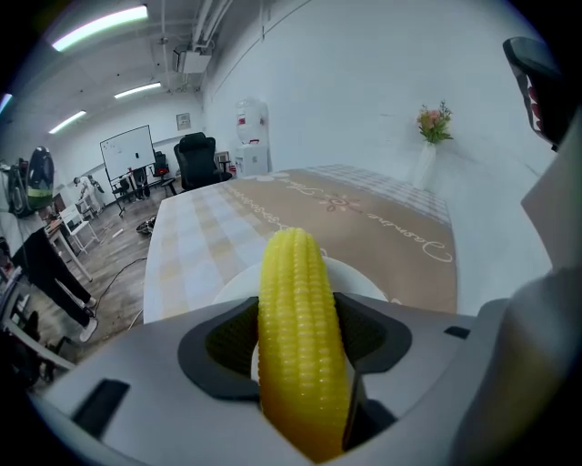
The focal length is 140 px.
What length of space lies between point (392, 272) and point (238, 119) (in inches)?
64.90

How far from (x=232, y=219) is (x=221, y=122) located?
3268 mm

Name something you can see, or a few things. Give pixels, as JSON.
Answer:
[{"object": "water dispenser", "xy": [253, 136]}, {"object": "corn cob", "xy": [294, 292]}, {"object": "whiteboard", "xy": [126, 150]}]

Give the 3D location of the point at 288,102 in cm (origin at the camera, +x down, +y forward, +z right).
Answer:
(-105.6, 89.3, -2.8)

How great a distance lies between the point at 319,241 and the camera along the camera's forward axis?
0.185 m

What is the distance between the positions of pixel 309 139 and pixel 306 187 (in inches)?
30.65

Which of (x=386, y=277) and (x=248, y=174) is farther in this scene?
(x=248, y=174)

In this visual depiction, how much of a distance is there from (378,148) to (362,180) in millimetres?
323

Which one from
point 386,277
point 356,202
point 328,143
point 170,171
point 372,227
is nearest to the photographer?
point 386,277

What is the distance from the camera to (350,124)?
0.641 meters

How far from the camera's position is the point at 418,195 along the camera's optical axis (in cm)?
39.5

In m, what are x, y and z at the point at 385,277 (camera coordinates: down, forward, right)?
(0.053, 0.134, 0.105)

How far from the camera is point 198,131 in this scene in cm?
359.6

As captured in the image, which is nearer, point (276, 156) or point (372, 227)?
point (372, 227)

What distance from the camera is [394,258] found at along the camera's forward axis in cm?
15.6

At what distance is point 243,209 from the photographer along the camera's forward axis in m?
0.259

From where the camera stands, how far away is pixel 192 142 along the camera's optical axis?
1.215m

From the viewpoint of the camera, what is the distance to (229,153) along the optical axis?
239.2cm
